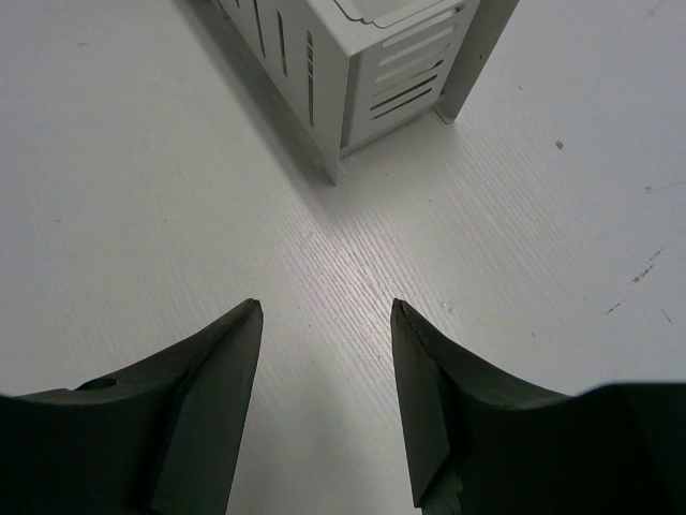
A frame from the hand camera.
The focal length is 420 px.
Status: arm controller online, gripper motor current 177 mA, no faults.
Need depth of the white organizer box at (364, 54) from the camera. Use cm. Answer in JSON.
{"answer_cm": 18.6}
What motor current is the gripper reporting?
177 mA
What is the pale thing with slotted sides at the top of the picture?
It looks like a white storage basket or bin, only partly in view.
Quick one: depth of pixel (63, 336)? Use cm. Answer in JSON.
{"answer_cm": 26.6}
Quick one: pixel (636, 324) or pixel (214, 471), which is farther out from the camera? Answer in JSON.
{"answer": "pixel (636, 324)"}
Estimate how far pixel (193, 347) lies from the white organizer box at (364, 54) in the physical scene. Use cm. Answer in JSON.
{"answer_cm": 14.9}
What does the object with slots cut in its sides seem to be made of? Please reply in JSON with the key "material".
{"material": "plastic"}
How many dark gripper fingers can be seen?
Two fingers
